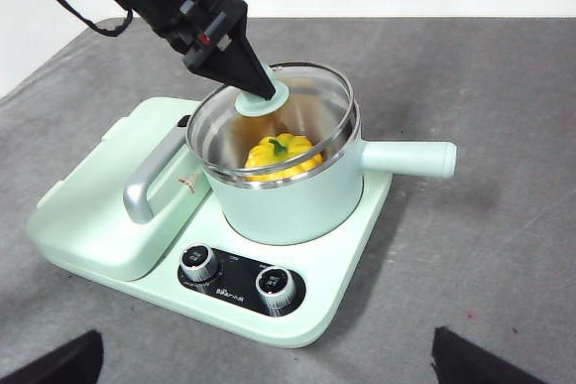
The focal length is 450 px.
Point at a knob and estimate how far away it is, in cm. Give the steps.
Position in the image: (275, 283)
Opposite edges: (266, 268), (285, 305)
Apparent size = √((285 − 266)² + (305 − 268)²) = 42 px
Actual size ≈ 3.8 cm
Distance from the camera = focal length × actual size ÷ apparent size = 450 × 3.8 ÷ 42 = 40.7 cm
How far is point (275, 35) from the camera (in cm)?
83.2
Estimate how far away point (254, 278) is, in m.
0.420
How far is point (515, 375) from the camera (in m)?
0.093
